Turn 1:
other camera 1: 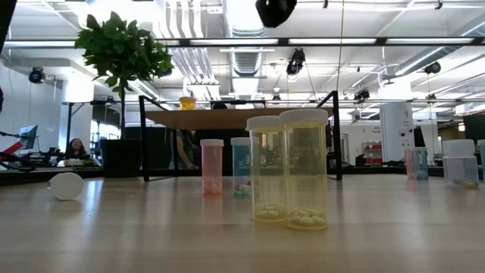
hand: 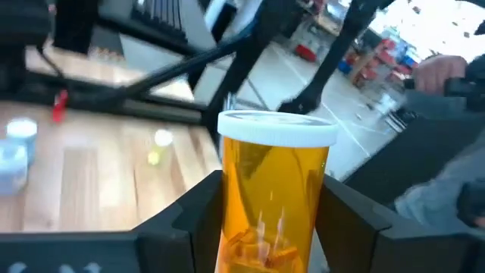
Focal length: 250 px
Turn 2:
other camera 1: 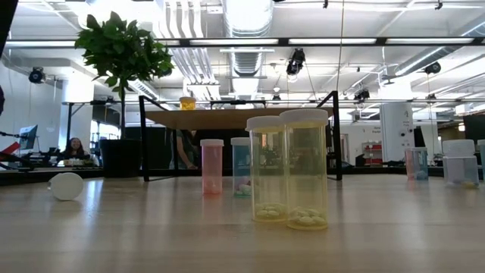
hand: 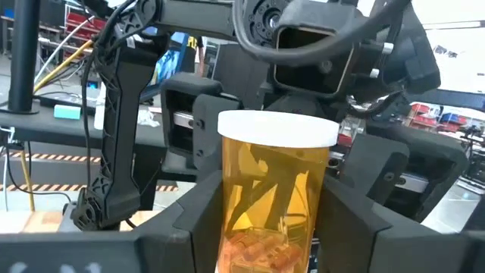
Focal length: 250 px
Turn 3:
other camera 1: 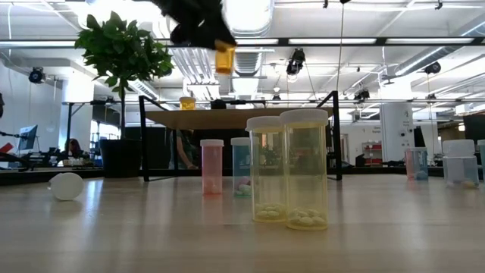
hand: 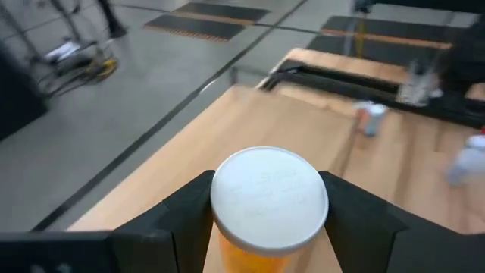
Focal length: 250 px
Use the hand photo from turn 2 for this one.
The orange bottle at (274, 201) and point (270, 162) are 0.014 m apart.
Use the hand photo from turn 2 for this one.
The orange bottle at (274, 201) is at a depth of 0.080 m.
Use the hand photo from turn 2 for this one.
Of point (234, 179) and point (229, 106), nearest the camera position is point (234, 179).
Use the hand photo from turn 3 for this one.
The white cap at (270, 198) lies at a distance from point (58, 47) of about 3.505 m.
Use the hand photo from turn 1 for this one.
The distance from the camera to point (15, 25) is 0.297 m.
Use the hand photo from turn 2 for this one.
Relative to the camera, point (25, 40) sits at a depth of 0.620 m.
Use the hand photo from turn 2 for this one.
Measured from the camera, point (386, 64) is 0.189 m away.
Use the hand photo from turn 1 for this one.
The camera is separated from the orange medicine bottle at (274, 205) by 0.081 m.
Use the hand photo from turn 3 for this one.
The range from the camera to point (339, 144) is 0.290 m.
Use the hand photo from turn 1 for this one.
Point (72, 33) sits 0.618 m from the camera.
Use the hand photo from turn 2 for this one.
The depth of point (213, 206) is 0.080 m.
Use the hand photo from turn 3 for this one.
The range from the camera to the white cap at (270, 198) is 0.091 m.
